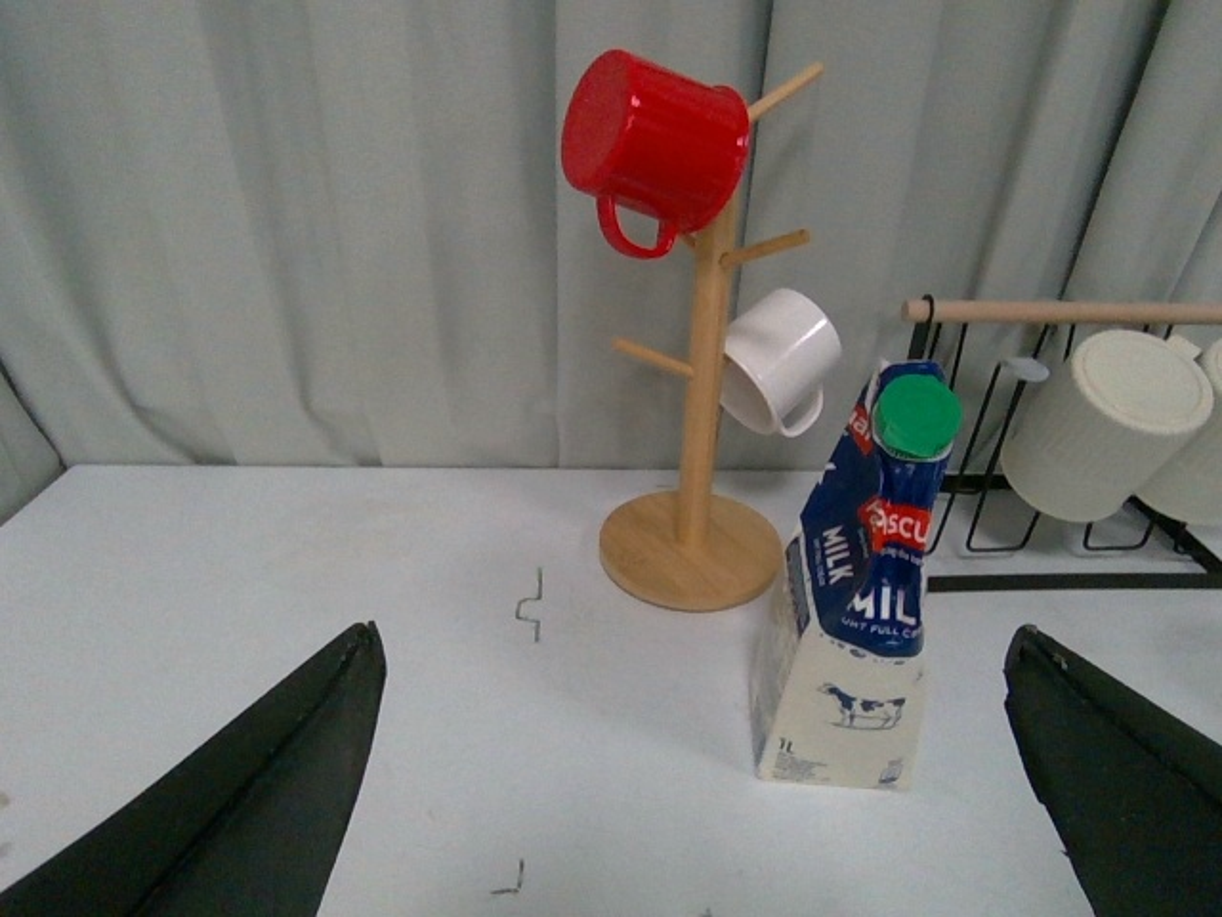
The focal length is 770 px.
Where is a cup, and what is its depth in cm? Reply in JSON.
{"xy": [783, 344], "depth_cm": 45.7}
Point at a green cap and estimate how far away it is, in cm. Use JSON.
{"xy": [919, 415], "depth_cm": 27.8}
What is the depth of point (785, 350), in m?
0.457
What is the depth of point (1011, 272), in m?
0.529
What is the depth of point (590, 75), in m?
0.361
